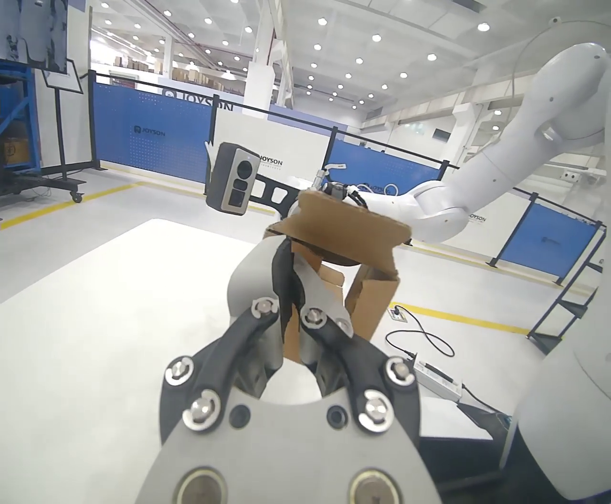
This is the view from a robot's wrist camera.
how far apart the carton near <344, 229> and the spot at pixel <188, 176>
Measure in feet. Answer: ~11.0 feet
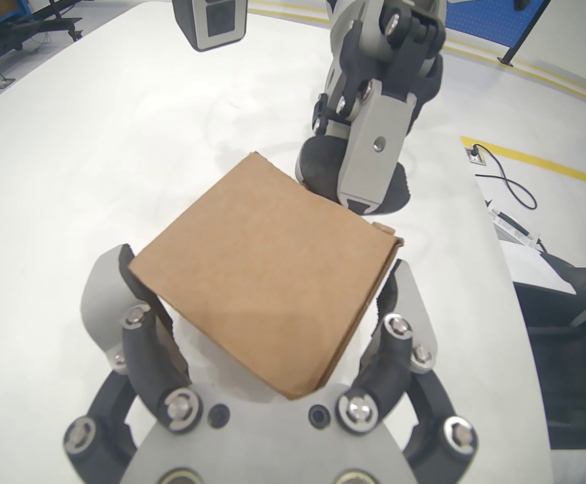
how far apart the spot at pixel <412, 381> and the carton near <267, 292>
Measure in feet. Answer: ~0.2 feet
